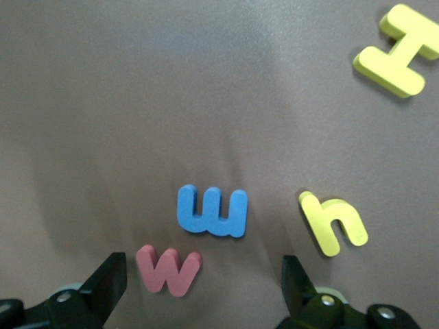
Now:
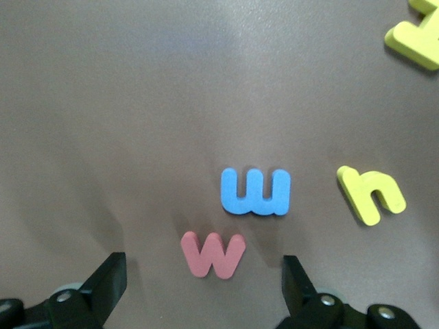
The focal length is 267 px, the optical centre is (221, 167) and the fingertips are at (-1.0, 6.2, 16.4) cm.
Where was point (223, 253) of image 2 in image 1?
[177, 271]
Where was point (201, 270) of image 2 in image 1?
[154, 286]
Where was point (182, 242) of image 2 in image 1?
[138, 256]
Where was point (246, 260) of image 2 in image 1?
[201, 280]
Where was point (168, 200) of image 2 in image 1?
[128, 212]
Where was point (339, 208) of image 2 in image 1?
[298, 234]
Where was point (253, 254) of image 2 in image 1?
[208, 274]
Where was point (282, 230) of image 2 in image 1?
[239, 252]
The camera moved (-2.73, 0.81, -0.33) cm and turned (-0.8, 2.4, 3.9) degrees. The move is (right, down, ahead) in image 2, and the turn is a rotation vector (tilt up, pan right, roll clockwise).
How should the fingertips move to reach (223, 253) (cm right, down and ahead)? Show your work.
Same point in image 1: (177, 271)
Lens distortion: small
With the camera's turn undone = (177, 271) rotated by (0.8, -2.4, -3.9) degrees = (173, 271)
Disparity in x = 173 - 223 = -50 px
Pixels from centre = 173 - 221 = -48 px
Depth = (focal length × move right - pixels from centre × move ahead) / disparity = (267 × (-2.73) - (-48) × (-0.33)) / (-50) = (-728.91 - 15.84) / (-50) = -744.75 / (-50) = 14.9 cm
Right of the camera = (x - centre x) × depth / focal length = (223 - 221) × 14.9 / 267 = 0.1 cm
Down from the camera = (y - centre y) × depth / focal length = (253 - 167) × 14.9 / 267 = 4.8 cm
From the fingertips = (right, down, depth) - fingertips = (0.1, 4.8, 14.9) - (-1.0, 6.2, 16.4) = (1.1, -1.4, -1.5) cm
Between the fingers? maybe
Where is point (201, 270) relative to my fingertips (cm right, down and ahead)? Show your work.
Same point in image 1: (154, 286)
Lens distortion: small
With the camera's turn undone = (154, 286) rotated by (0.8, -2.4, -3.9) degrees = (151, 287)
Disparity in x = 151 - 201 = -50 px
Pixels from centre = 151 - 221 = -70 px
Depth = (focal length × move right - pixels from centre × move ahead) / disparity = (267 × (-2.73) - (-70) × (-0.33)) / (-50) = (-728.91 - 23.1) / (-50) = -752.01 / (-50) = 15.0 cm
Right of the camera = (x - centre x) × depth / focal length = (201 - 221) × 15.0 / 267 = -1.1 cm
Down from the camera = (y - centre y) × depth / focal length = (270 - 167) × 15.0 / 267 = 5.8 cm
From the fingertips = (right, down, depth) - fingertips = (-1.1, 5.8, 15.0) - (-1.0, 6.2, 16.4) = (-0.1, -0.4, -1.4) cm
Between the fingers? yes
